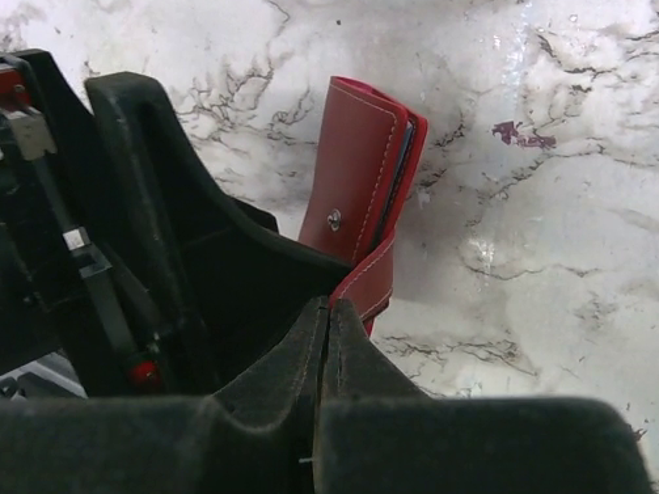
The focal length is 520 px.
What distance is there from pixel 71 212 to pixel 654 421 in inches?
8.87

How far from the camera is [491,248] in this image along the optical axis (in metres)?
0.221

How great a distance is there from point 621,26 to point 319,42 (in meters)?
0.128

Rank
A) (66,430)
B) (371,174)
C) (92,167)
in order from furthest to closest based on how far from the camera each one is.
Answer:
(371,174) → (92,167) → (66,430)

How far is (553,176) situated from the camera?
201 mm

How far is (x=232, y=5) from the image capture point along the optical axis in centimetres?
26.2

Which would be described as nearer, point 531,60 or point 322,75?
point 531,60

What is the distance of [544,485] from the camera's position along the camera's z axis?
0.097ft

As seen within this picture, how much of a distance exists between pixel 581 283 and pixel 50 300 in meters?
0.187

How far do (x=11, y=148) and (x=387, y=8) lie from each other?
0.540 feet

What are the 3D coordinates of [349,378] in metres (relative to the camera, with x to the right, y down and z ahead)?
(0.003, 0.022, 0.088)

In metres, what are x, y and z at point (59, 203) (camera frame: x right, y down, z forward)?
(-0.070, -0.011, 0.136)

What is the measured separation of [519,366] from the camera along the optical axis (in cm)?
22.7

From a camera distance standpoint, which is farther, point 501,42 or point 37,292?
point 501,42

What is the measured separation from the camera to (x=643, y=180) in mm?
184

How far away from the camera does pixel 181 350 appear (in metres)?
0.129

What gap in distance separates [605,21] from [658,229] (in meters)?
0.079

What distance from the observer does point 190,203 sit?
0.118 meters

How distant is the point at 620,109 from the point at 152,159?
0.545 ft

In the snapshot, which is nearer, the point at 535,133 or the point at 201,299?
the point at 201,299

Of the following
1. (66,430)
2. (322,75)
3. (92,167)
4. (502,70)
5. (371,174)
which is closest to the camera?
(66,430)

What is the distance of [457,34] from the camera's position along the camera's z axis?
0.207 meters

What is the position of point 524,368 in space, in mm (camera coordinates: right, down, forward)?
(88, 55, 226)
